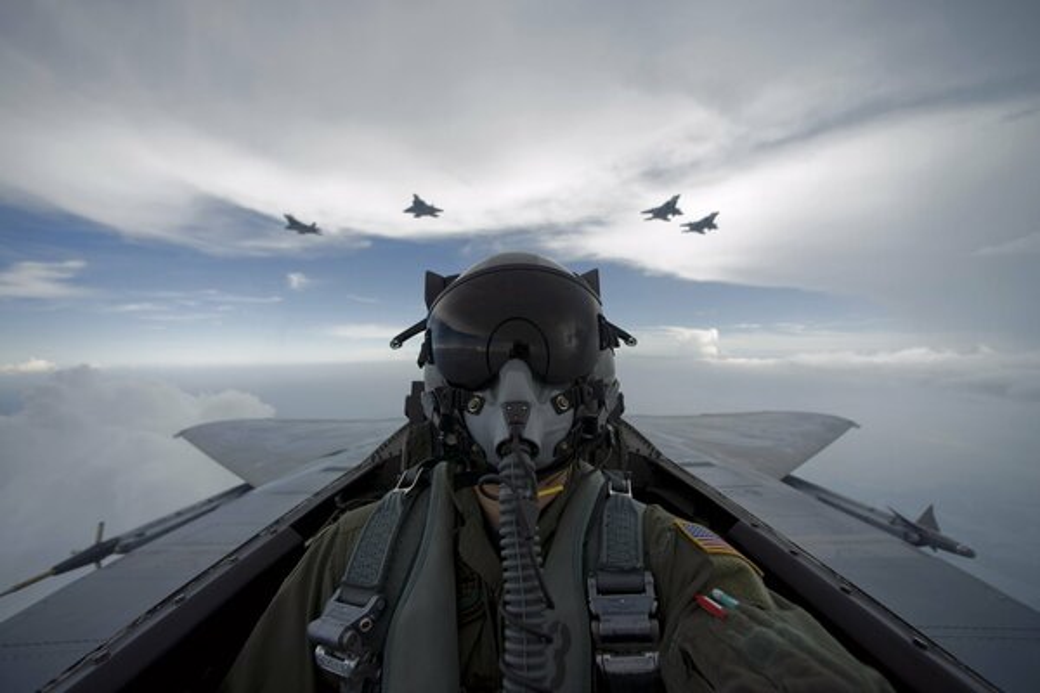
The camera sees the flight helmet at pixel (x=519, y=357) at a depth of six hundred twenty-six millimetres.
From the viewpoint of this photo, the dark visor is six hundred thirty-two millimetres away.
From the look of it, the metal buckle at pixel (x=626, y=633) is four hundred eighty-seven millimetres from the camera.
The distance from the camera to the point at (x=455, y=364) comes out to six hundred forty-four millimetres.
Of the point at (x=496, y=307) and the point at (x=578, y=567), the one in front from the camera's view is the point at (x=578, y=567).
